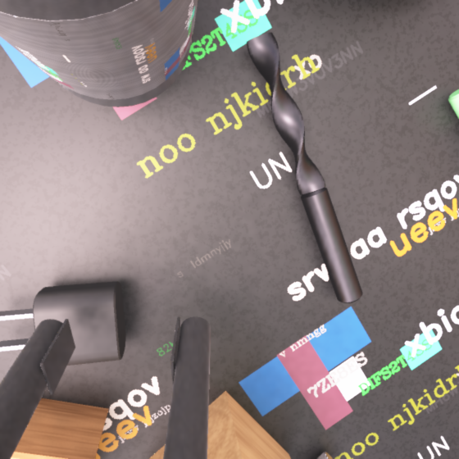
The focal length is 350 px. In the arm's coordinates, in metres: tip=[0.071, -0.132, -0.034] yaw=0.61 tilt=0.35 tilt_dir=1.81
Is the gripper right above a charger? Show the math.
Charger: at (85, 316)
Spot straight below the gripper: (136, 295)
Error right in the picture ≈ -0.018 m
Error up in the picture ≈ -0.001 m
Picture right, in the arm's axes = (cos(yaw), sin(yaw)) = (cos(0.61), sin(0.61)) = (0.820, 0.573)
Picture up, in the arm's axes = (-sin(yaw), cos(yaw)) = (-0.573, 0.820)
Move = error right · picture right + error up · picture up = -0.018 · (0.820, 0.573) + (-0.001) · (-0.573, 0.820) = (-0.014, -0.011) m
Target = tip + move = (0.071, -0.132) + (-0.014, -0.011) = (0.057, -0.143) m
Length of the move = √((-0.014)² + (-0.011)²) = 0.018 m
Lined up (within 0.02 m)? 0.018 < 0.02, so yes
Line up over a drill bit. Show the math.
Drill bit: at (306, 173)
Spot straight below the gripper: (136, 295)
Error right in the picture ≈ 0.075 m
Error up in the picture ≈ 0.053 m
Picture right, in the arm's axes = (cos(yaw), sin(yaw)) = (cos(0.61), sin(0.61)) = (0.820, 0.573)
Picture up, in the arm's axes = (-sin(yaw), cos(yaw)) = (-0.573, 0.820)
Move = error right · picture right + error up · picture up = 0.075 · (0.820, 0.573) + 0.053 · (-0.573, 0.820) = (0.031, 0.086) m
Target = tip + move = (0.071, -0.132) + (0.031, 0.086) = (0.102, -0.046) m
Length of the move = √(0.031² + 0.086²) = 0.091 m
Already lined up (within 0.02 m)? 0.091 ≥ 0.02, so no
